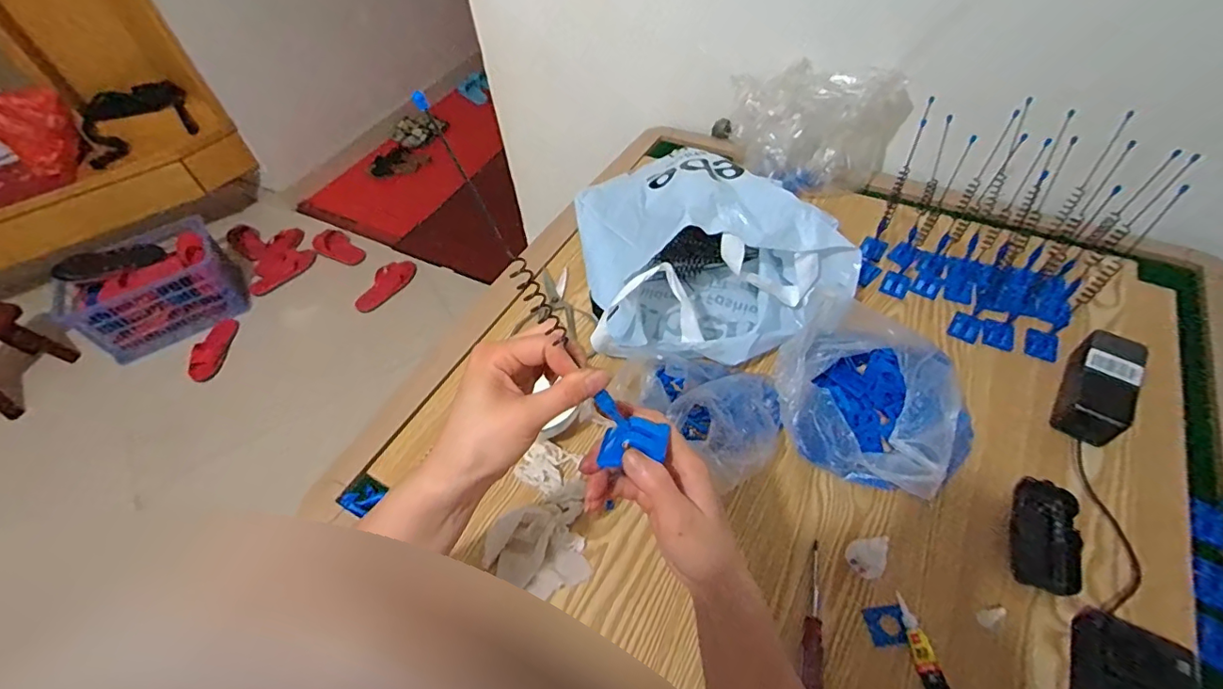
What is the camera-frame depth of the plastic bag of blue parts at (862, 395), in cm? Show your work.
Edges: (778, 350), (970, 449)
True size across the line of sight ≈ 24.1 cm
Size in the image = √((970 − 778)² + (449 − 350)²) = 216 px
Focal length ≈ 530 px
Distance = focal length × true size ÷ size in the image = 530 × 24.1 ÷ 216 = 59.1 cm
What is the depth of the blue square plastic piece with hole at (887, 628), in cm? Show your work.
Edges: (866, 628), (906, 628)
True size across the line of sight ≈ 3.8 cm
Size in the image = 906 − 866 = 40 px
Distance = focal length × true size ÷ size in the image = 530 × 3.8 ÷ 40 = 50.4 cm
